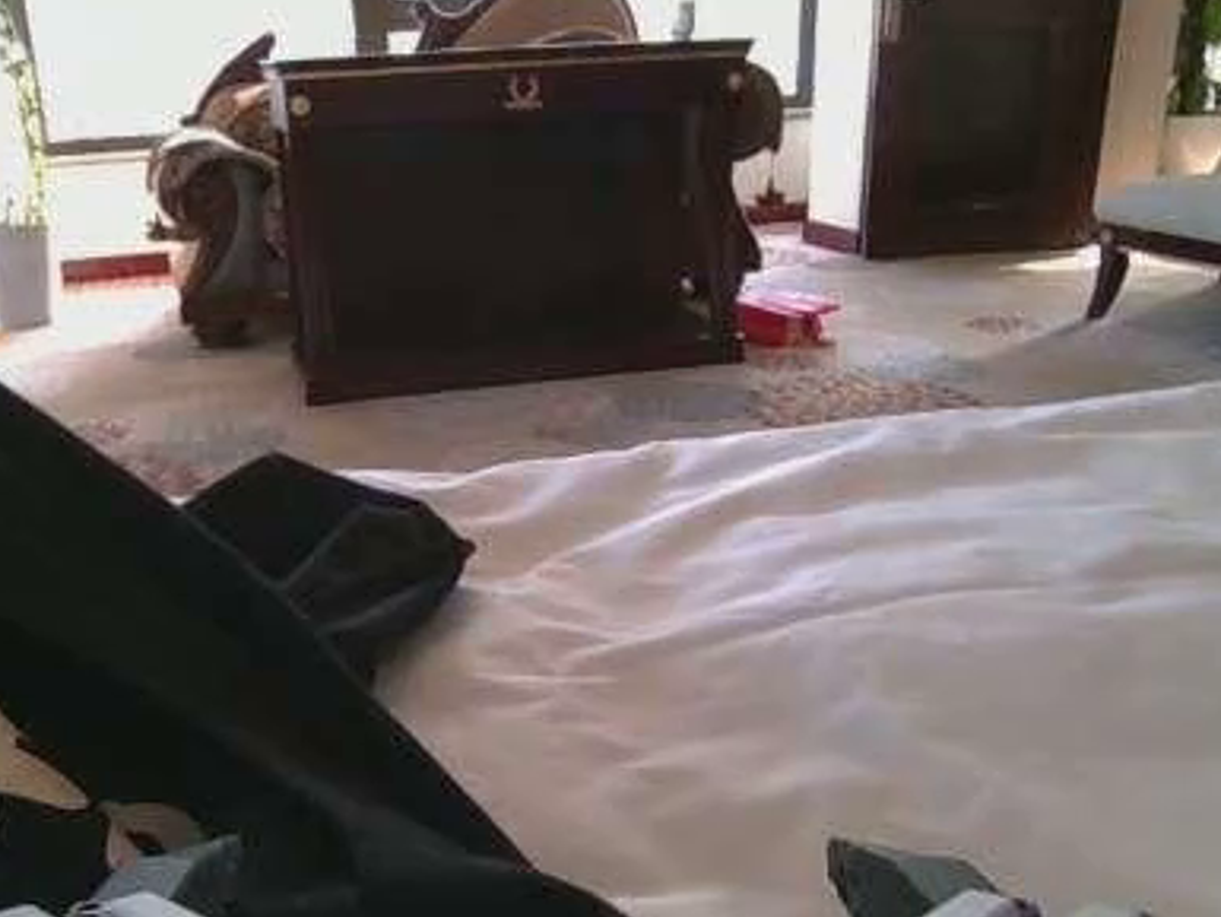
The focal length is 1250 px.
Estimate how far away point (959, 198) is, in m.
4.60
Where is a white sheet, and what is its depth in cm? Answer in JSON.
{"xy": [1149, 648], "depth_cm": 40.5}
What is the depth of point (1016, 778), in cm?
35.1
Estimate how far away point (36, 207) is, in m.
4.26
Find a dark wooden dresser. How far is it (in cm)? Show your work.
Position in the image: (509, 217)
Edge pixels: (289, 232), (736, 206)
Size in the image = √((736 - 289)² + (232 - 206)²) = 448 px
Physical size ≈ 114.5 cm
Depth = focal length × physical size / size in the image = 1250 × 114.5 / 448 = 319.5 cm
